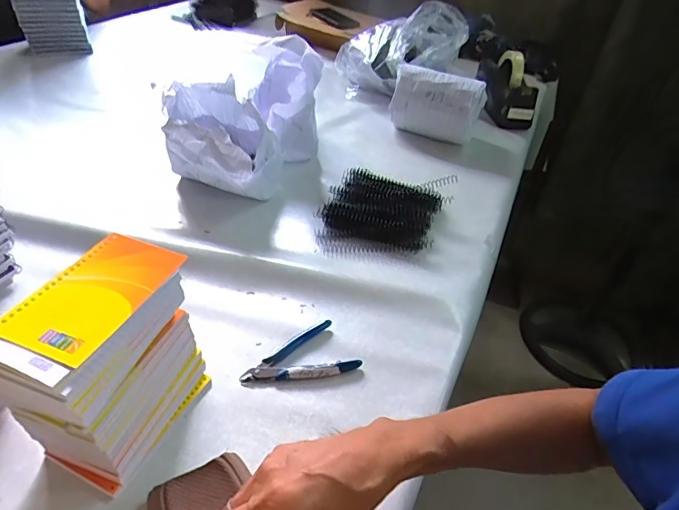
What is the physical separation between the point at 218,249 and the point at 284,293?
0.114m

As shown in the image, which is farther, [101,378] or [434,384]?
[434,384]

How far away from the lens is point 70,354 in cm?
31.1

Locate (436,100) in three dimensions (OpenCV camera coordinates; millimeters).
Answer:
(201, -320, 932)

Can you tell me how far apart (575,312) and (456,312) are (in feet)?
4.586

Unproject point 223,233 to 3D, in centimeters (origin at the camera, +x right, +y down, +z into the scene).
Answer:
(-17.6, -3.3, 68.5)

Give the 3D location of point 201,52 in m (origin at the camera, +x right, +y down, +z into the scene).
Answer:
(-0.422, -0.617, 1.374)

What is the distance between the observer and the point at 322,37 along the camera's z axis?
135.5 cm

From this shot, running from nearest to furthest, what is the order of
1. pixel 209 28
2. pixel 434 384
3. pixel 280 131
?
pixel 434 384, pixel 280 131, pixel 209 28

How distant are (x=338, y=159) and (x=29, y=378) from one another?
655 millimetres

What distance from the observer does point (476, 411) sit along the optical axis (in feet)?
1.178

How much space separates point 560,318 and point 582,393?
149.6 centimetres

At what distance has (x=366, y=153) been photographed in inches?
36.96

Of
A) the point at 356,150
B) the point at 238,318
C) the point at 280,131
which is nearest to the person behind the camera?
the point at 238,318

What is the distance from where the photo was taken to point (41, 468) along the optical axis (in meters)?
0.388

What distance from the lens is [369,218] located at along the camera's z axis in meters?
0.666

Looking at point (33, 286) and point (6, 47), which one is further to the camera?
point (6, 47)

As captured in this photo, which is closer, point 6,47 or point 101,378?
point 101,378

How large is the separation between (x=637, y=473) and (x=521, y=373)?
1379 mm

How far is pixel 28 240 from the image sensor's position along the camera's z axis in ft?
1.931

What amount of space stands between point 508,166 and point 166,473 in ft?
2.719

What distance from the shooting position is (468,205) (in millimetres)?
770

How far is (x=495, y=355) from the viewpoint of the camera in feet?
5.349
